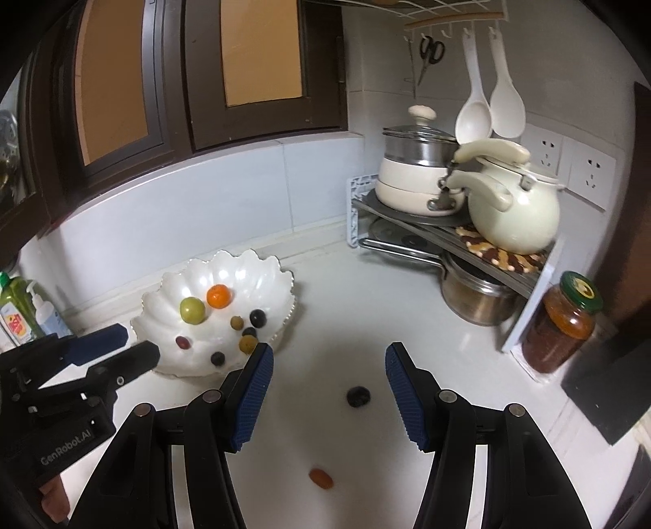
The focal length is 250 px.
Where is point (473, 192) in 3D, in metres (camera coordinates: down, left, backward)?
(-0.132, -0.217, -0.316)

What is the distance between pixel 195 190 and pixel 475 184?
0.458 meters

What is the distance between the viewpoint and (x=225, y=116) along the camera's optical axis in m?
0.397

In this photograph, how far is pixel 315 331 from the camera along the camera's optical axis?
0.388m

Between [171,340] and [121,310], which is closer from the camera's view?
[171,340]

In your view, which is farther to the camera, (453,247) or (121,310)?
(121,310)

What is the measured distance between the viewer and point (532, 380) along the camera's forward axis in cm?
26.5

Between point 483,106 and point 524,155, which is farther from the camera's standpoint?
point 483,106

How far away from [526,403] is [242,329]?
0.453 m

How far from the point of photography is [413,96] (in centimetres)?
39.1

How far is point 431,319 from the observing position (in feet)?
1.285

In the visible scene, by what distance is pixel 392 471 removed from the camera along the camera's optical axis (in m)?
0.210

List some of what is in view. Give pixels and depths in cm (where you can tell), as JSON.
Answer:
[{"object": "dark fruit", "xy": [358, 395], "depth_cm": 27.4}, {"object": "cream kettle", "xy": [512, 211]}, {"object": "white scalloped bowl", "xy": [260, 268], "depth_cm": 44.4}, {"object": "green fruit", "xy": [193, 310], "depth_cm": 37.0}, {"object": "orange fruit", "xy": [219, 296], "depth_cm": 41.0}, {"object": "metal rack", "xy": [447, 232], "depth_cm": 36.2}]

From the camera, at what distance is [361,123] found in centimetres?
48.5

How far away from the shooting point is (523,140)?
0.292 meters

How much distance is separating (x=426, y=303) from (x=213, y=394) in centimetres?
40.7

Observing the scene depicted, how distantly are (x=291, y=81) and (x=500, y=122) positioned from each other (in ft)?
1.423

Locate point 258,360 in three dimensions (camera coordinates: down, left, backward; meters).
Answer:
(0.035, 0.031, -0.102)
